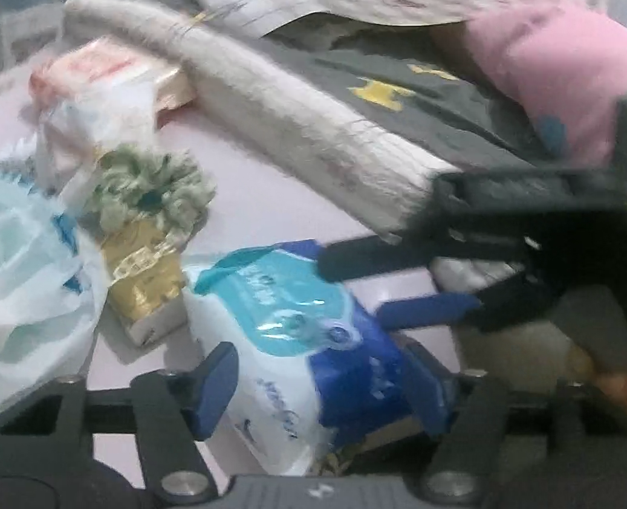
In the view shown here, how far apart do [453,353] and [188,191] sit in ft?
0.72

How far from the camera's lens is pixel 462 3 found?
0.71 meters

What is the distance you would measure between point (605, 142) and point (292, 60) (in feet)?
1.11

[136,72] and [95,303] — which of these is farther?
[136,72]

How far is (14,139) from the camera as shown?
1.276 ft

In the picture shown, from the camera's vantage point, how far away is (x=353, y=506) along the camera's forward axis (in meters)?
0.06

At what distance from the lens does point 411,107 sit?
0.47 meters

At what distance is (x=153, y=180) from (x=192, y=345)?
12.9 cm

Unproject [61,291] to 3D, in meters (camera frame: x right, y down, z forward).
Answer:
(-0.120, 0.018, 0.192)

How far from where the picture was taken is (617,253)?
0.15 metres

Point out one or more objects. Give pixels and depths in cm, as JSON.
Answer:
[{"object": "pink sheet", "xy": [255, 197], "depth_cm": 37.5}, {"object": "green scrunchie", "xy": [152, 185], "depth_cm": 30.8}]

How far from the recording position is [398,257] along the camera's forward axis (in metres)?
0.18

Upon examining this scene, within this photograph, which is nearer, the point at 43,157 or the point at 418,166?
the point at 43,157

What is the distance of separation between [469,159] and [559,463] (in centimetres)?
37.5

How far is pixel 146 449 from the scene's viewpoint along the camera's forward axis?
0.226 feet

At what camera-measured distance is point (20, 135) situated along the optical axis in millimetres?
396

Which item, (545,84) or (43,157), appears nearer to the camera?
(43,157)

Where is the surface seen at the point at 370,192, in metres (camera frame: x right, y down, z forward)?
(0.047, -0.051, 0.367)
